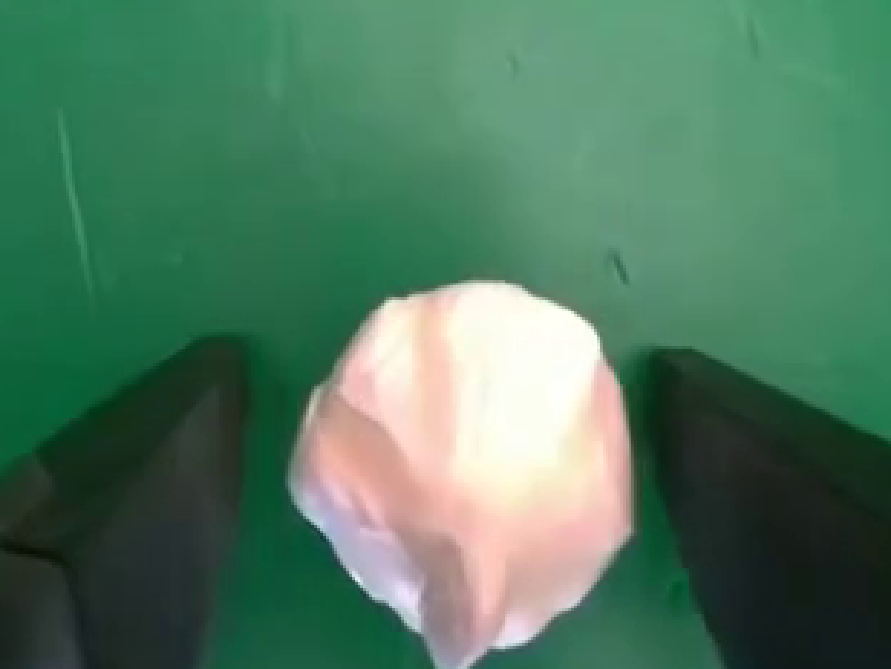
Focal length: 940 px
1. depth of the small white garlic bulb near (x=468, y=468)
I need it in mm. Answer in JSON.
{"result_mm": 82}
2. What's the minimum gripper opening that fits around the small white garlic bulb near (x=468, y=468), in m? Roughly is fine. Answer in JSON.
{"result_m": 0.03}
